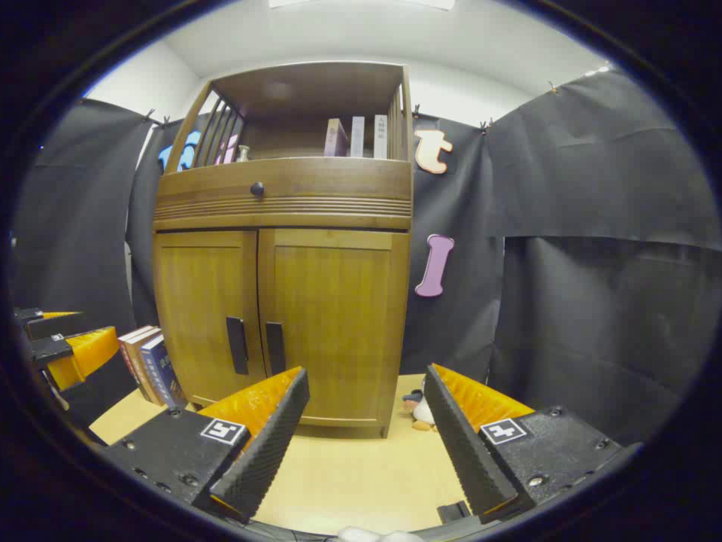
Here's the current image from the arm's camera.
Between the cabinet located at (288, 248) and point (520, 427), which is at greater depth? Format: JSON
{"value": "cabinet located at (288, 248)"}
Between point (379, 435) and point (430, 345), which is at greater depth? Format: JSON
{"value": "point (430, 345)"}
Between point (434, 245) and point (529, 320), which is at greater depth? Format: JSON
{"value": "point (434, 245)"}
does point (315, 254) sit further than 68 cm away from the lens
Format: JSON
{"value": false}
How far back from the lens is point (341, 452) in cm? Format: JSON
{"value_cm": 46.1}
